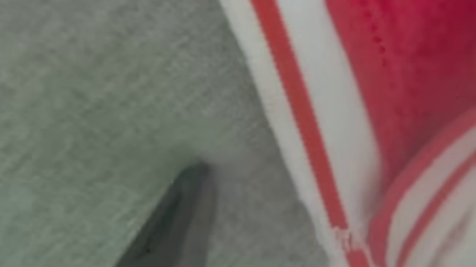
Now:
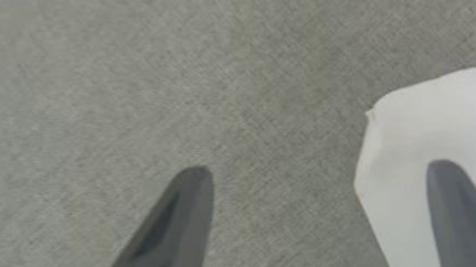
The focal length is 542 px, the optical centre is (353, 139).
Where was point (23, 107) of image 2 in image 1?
out of view
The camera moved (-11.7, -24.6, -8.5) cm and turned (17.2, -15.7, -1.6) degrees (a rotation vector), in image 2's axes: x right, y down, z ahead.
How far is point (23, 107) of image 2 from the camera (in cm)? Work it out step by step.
Same point in image 1: out of view, so can't triangulate
Depth by eye ≈ 21.5 cm
